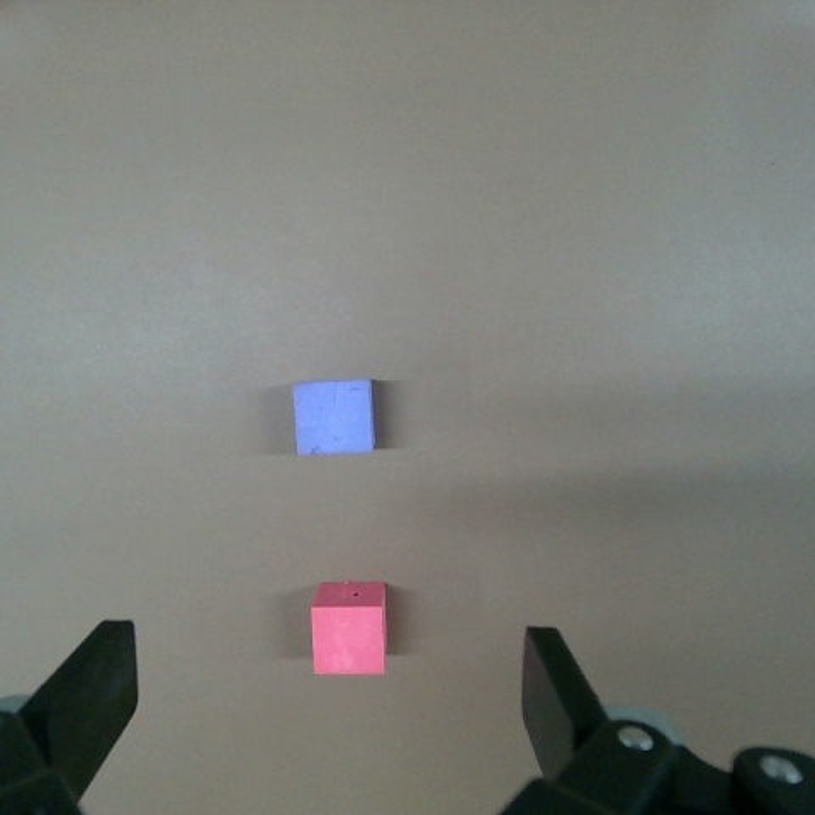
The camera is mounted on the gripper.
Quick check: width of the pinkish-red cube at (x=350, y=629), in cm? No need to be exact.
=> 6 centimetres.
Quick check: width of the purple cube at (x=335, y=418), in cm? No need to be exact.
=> 7 centimetres.
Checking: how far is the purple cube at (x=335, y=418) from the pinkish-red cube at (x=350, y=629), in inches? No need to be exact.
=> 7 inches.
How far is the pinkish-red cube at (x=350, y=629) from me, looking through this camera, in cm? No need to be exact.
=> 55 centimetres.
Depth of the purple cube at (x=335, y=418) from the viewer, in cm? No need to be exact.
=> 53 centimetres.
